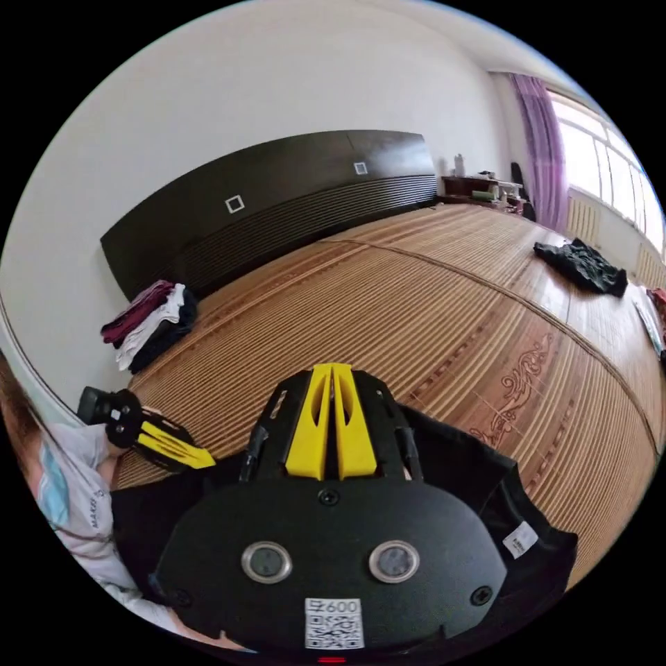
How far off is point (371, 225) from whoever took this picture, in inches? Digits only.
44.0
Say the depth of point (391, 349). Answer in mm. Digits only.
389
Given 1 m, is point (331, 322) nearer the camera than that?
Yes
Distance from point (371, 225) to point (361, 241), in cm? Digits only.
38.0
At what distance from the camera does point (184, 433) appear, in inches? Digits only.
12.2
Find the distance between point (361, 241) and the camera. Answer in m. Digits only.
0.871
